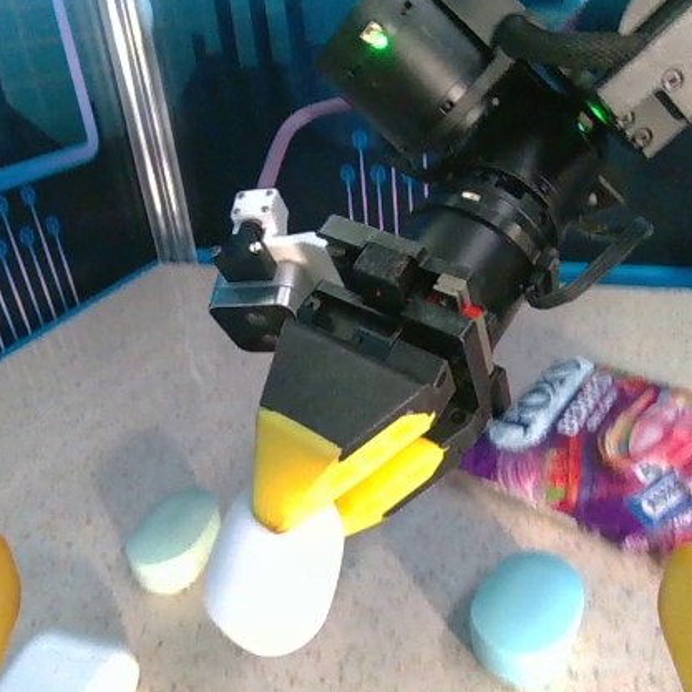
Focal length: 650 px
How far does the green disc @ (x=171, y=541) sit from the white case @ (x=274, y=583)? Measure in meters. 0.148 m
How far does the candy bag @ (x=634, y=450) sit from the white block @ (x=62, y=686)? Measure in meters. 0.291 m
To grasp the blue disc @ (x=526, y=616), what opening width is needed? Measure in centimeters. 4.2 cm
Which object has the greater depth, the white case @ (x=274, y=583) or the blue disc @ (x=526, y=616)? the blue disc
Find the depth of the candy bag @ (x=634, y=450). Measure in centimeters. 33.3 cm
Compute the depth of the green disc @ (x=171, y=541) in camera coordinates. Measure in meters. 0.331 m
